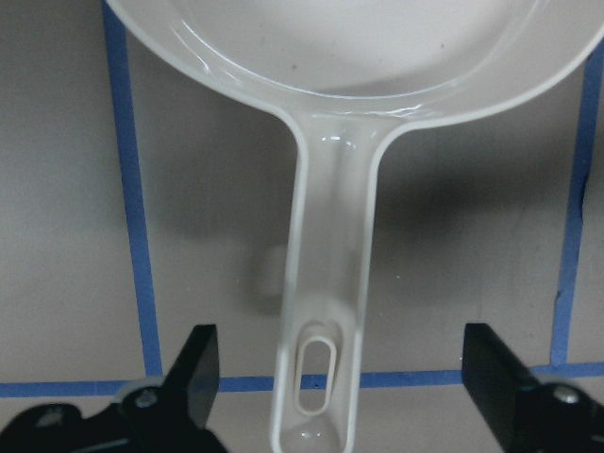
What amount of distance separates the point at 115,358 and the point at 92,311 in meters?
0.03

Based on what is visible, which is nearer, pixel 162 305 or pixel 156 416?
pixel 156 416

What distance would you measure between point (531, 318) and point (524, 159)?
0.305 ft

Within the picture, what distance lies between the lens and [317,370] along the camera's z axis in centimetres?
25.8

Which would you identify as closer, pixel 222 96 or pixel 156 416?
pixel 156 416

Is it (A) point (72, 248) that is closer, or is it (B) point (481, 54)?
(B) point (481, 54)

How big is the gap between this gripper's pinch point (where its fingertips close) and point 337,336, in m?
0.009

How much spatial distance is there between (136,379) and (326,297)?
0.498ft

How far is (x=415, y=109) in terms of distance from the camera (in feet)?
0.68

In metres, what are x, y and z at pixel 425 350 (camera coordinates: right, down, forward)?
(0.067, 0.073, 0.257)

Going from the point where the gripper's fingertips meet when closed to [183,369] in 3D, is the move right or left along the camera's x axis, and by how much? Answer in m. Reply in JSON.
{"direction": "left", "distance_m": 0.044}

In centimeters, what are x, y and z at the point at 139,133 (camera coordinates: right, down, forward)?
(-8.7, -4.7, 22.4)

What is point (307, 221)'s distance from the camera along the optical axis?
16.4 cm

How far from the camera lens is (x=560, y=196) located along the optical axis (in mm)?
238

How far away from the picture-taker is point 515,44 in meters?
0.21

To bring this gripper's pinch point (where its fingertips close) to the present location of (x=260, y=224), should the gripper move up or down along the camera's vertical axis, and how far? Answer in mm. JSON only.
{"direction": "up", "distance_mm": 39}

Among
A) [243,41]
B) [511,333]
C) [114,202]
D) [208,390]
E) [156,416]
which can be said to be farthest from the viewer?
[511,333]

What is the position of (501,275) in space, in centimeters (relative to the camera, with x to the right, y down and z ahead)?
(10.8, 2.8, 24.8)

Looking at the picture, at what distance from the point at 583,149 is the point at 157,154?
0.732 feet

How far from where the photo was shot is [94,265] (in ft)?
0.79

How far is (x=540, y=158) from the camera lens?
0.23 metres

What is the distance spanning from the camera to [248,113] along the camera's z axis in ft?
0.73

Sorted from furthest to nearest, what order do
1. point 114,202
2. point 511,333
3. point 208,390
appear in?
point 511,333
point 114,202
point 208,390

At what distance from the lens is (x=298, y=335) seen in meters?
0.17

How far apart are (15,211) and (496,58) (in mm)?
255

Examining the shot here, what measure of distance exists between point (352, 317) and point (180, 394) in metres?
0.08

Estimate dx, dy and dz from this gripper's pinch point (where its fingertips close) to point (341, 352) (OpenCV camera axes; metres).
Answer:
(0.000, 0.010, 0.008)
